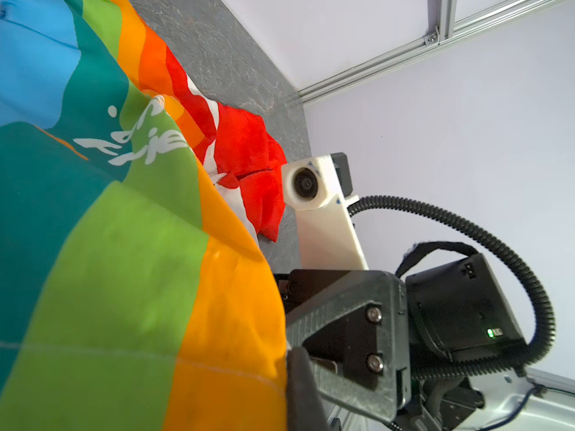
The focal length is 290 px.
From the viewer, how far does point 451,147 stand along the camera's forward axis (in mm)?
744

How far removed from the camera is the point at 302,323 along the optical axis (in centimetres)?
12.3

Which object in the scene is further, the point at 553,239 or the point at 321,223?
the point at 553,239

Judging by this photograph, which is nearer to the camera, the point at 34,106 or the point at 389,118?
the point at 34,106

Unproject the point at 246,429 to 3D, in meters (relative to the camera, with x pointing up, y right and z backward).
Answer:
(-0.042, -0.009, -0.064)

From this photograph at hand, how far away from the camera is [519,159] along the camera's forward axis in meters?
0.692

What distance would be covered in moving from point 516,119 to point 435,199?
0.244 meters

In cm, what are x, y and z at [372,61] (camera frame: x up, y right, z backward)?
(40.0, 23.4, -80.7)

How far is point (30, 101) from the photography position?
151 millimetres

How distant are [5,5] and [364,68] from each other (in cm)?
80.8

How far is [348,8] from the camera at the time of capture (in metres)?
0.625

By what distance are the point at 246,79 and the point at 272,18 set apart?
18.2cm

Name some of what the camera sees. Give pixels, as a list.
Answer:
- fabric (78,259)

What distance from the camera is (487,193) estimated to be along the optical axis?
710 mm

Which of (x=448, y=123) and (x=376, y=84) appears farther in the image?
(x=376, y=84)

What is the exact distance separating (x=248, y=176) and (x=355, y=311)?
0.252 m

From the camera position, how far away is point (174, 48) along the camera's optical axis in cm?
35.6

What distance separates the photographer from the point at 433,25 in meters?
0.720
